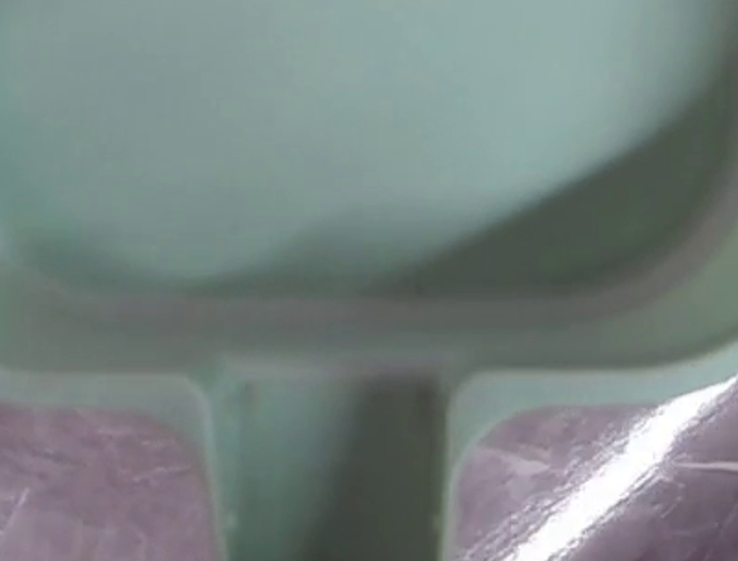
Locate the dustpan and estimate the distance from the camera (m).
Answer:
[364,24], 0.109 m

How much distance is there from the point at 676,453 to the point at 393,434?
22.7 cm

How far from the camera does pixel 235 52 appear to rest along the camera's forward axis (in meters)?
0.108

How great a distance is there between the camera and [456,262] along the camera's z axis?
0.115 meters

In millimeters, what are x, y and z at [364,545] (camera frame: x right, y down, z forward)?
(0, 27, 75)

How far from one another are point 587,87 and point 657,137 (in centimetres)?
1.4

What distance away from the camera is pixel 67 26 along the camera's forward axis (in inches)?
4.16

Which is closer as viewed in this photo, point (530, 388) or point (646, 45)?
point (530, 388)

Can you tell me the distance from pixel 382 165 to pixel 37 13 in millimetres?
58

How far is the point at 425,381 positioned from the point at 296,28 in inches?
2.34

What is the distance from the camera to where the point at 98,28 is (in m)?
0.106

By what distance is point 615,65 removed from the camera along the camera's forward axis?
110mm

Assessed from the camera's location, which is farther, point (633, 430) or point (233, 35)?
point (633, 430)

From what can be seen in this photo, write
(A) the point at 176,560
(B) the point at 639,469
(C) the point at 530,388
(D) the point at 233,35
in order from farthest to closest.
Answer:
(B) the point at 639,469 > (A) the point at 176,560 > (D) the point at 233,35 > (C) the point at 530,388

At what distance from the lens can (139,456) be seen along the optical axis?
0.243 m

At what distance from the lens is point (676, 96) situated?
0.111m

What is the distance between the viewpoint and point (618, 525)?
262 millimetres

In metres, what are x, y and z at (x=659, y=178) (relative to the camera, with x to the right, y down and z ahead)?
(0.045, -0.015, 0.112)
